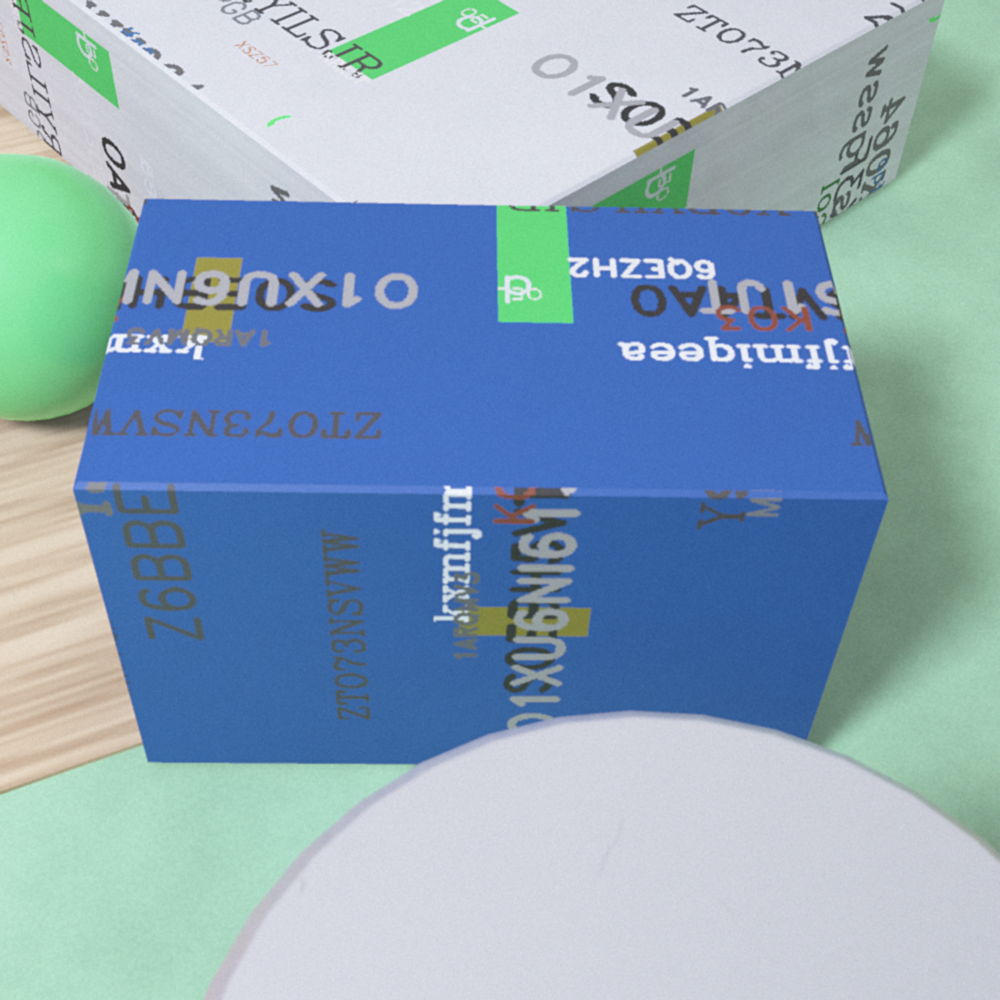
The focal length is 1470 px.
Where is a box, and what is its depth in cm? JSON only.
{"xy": [471, 473], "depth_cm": 21.9}
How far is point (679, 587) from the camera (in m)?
0.235
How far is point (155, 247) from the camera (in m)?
0.252
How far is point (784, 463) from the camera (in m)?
0.223
